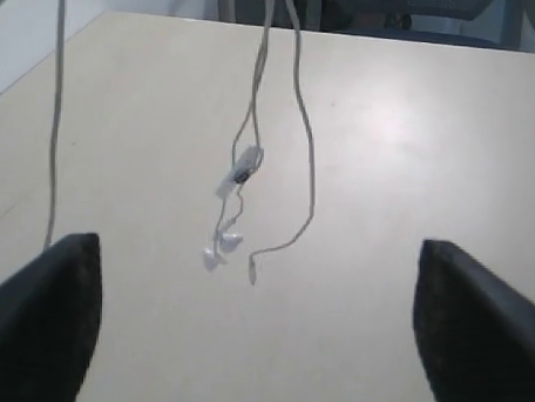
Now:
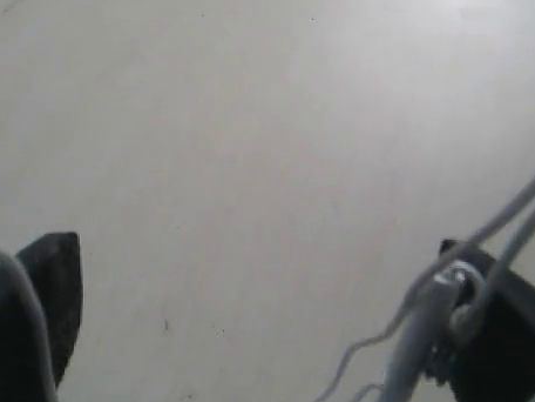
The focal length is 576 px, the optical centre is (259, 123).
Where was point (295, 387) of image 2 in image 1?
out of view
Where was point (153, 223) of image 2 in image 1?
[118, 357]
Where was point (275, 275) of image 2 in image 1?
[208, 377]
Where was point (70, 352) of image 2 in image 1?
on the gripper
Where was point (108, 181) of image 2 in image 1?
hidden
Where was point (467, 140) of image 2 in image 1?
[336, 260]
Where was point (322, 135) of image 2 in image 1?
[235, 274]
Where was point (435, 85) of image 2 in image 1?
[312, 225]
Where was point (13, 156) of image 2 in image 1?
hidden
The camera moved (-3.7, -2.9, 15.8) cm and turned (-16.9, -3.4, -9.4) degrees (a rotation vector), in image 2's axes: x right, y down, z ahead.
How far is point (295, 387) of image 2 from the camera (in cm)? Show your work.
Same point in image 1: out of view, so can't triangulate
Depth by eye ≈ 25.3 cm
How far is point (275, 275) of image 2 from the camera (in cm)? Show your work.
Same point in image 1: (208, 377)
Lens distortion: small
Corrected for the turn = (208, 377) rotated by (16.9, 3.4, 9.4) degrees = (221, 185)
Disparity in y = 185 − 275 = -90 px
Pixels from centre = 185 − 123 = 62 px
Depth = (focal length × move down − pixels from centre × move ahead) ÷ disparity = (576 × (-2.9) − 62 × 15.8) ÷ (-90) = (-1670.4 − 979.6) ÷ (-90) = -2650 ÷ (-90) = 29.4 cm
